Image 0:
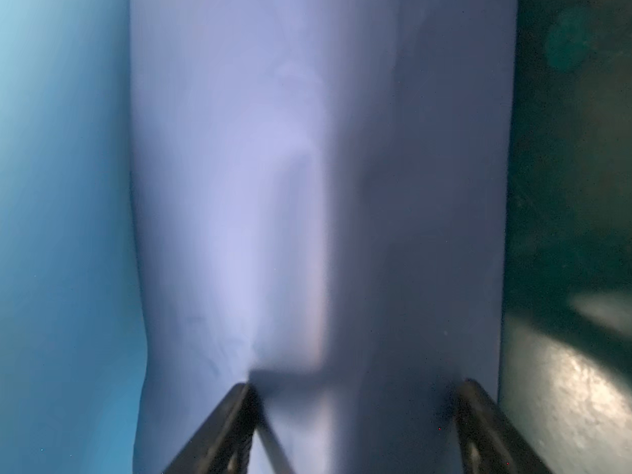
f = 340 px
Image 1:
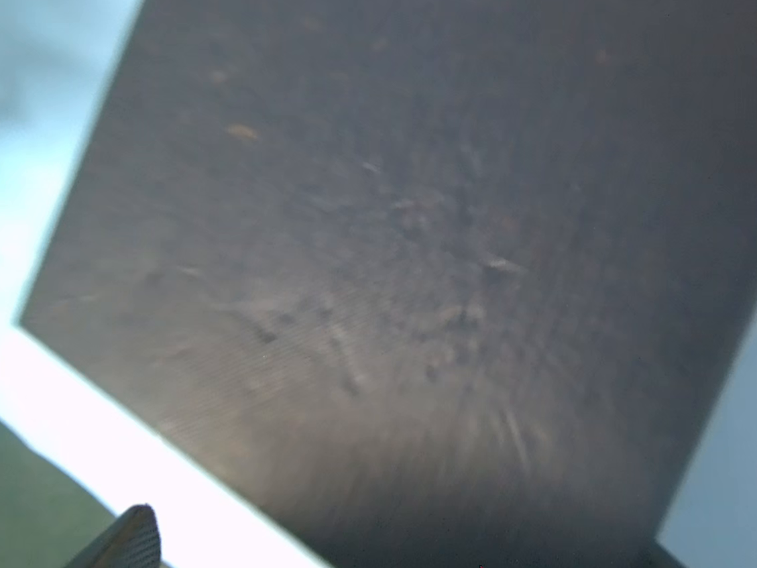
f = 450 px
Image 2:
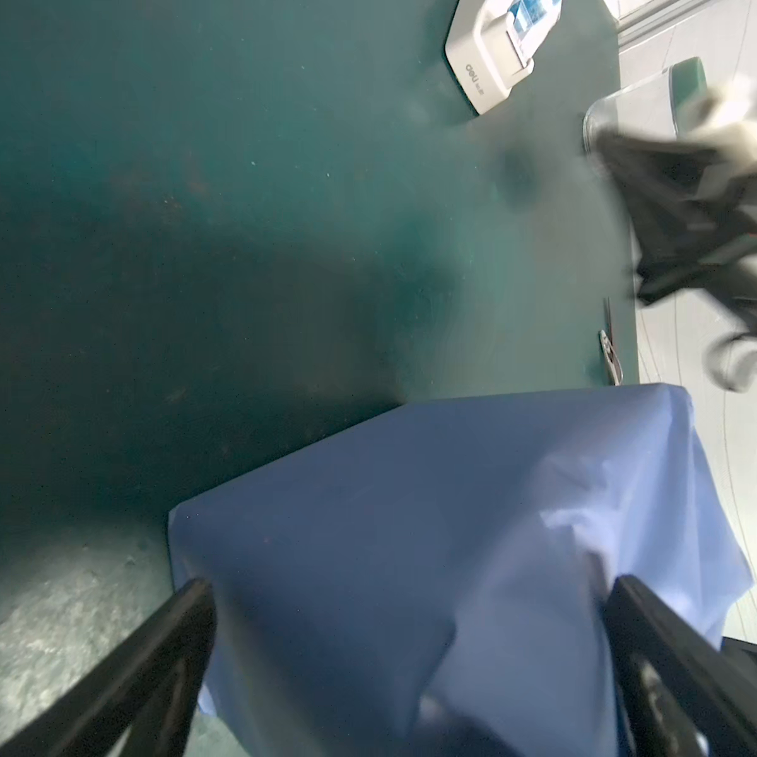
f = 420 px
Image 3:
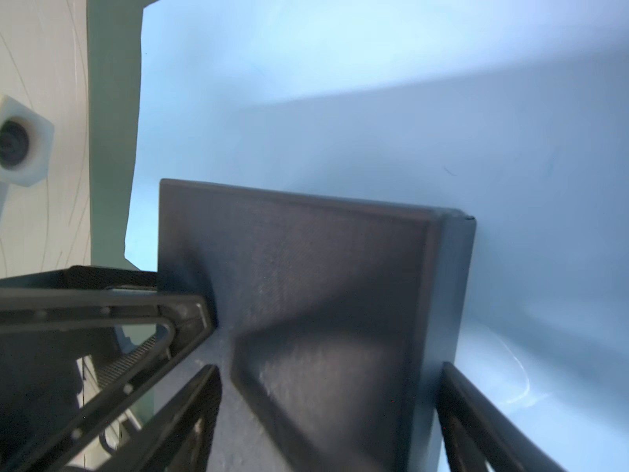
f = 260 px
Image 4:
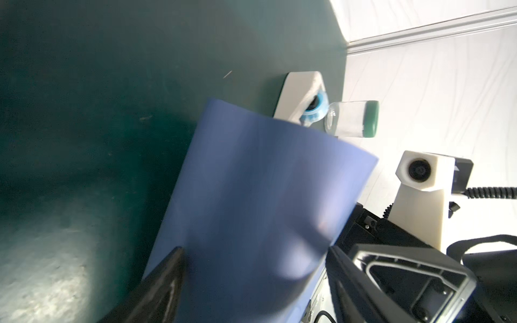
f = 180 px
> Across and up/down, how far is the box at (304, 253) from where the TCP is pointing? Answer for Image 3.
0.005 m left and 0.043 m up
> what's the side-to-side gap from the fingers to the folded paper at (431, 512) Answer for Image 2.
0.007 m right
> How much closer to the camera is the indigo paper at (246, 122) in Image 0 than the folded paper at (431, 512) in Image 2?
0.034 m
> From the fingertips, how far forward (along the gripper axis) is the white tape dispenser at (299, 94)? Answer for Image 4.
0.209 m
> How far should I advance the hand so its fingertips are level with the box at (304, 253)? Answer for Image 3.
0.010 m
